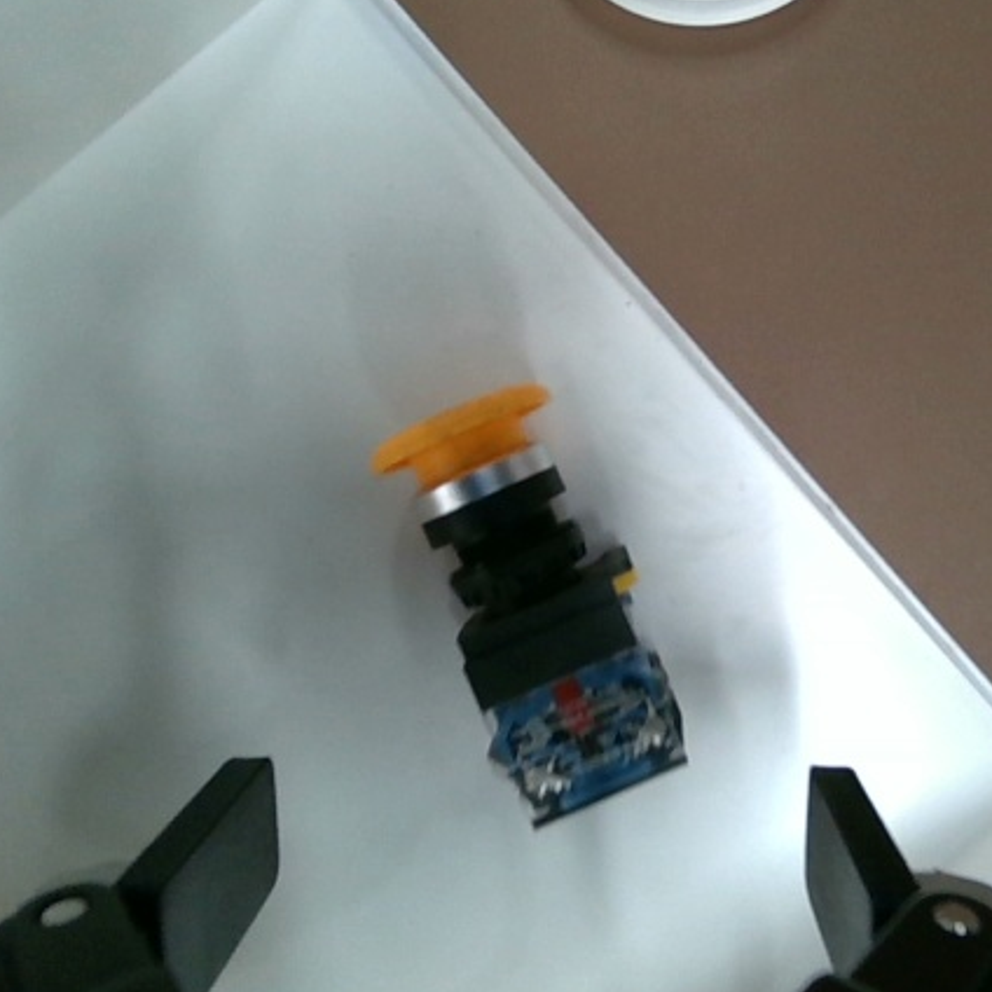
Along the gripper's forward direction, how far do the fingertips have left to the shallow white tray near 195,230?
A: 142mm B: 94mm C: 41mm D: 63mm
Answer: D: 63mm
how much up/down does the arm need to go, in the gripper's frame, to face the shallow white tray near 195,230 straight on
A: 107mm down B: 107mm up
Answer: B: 107mm up
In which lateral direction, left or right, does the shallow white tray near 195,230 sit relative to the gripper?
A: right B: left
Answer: B: left
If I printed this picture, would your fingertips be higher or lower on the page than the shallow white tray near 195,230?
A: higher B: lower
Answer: B: lower
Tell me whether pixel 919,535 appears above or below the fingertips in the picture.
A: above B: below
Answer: A: above
